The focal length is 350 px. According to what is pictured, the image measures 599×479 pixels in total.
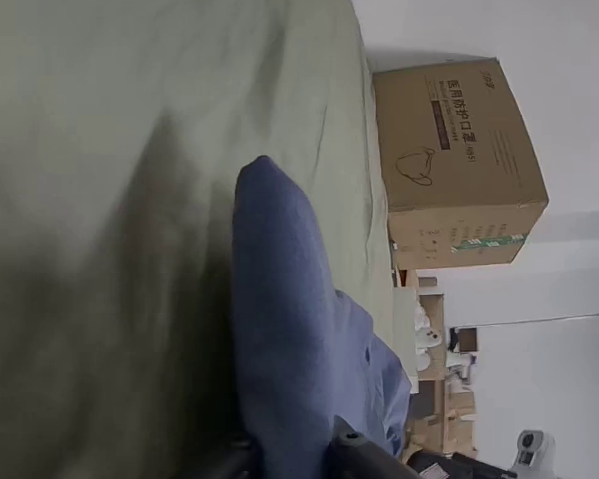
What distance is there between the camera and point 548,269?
2783 mm

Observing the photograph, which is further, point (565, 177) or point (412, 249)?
point (565, 177)

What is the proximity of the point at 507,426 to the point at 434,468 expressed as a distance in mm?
3216

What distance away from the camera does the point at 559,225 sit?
7.029 feet

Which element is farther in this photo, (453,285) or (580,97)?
(453,285)

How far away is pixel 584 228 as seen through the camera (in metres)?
2.075

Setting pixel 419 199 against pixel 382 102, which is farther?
pixel 382 102

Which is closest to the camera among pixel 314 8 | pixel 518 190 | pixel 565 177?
pixel 314 8

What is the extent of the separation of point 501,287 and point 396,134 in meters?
2.579

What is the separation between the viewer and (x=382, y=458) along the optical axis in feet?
0.244

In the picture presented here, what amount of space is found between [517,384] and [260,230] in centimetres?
347.6

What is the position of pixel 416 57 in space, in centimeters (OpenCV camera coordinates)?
(42.0, -66.4, 112.9)

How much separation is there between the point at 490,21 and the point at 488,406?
118.21 inches

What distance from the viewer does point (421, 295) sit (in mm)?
1962

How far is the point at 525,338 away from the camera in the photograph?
2748 mm

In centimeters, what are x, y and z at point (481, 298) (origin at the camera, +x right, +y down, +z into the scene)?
(172.0, 52.2, 299.8)

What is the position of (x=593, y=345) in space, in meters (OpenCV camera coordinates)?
(2.813, 0.930, 2.481)

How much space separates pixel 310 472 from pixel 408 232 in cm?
107.1

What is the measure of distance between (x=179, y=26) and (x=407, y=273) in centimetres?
144.8

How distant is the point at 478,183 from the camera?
0.935 metres

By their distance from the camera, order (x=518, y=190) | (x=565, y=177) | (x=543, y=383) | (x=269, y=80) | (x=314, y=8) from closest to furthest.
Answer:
(x=269, y=80)
(x=314, y=8)
(x=518, y=190)
(x=565, y=177)
(x=543, y=383)

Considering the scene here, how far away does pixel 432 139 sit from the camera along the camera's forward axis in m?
1.037

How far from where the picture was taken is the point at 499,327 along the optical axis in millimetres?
2868
